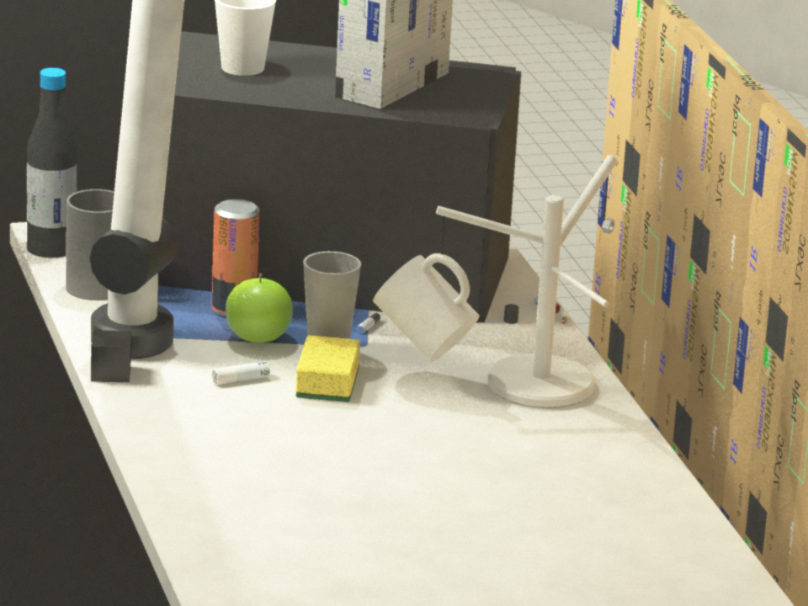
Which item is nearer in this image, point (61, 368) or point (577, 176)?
point (61, 368)

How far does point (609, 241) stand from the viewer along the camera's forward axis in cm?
444.1

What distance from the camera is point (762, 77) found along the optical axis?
7423 mm

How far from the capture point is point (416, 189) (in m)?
3.978

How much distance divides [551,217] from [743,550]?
18.56 inches

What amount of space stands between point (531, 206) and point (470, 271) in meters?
2.705

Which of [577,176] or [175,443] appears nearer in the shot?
[175,443]

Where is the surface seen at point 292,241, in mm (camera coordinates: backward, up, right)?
(-4032, 73, -133)

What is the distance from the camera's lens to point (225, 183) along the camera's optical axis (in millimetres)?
4017

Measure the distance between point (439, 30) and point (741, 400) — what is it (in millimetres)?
569

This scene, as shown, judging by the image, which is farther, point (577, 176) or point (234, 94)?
point (577, 176)

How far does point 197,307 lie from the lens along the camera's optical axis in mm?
4032

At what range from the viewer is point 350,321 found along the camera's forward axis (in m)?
3.914

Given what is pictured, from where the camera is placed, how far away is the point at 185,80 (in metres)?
4.032

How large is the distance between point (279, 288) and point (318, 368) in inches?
6.25

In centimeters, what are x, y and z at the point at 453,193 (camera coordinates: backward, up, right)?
(-397.2, 12.9, 5.8)

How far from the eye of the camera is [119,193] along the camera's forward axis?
12.578ft
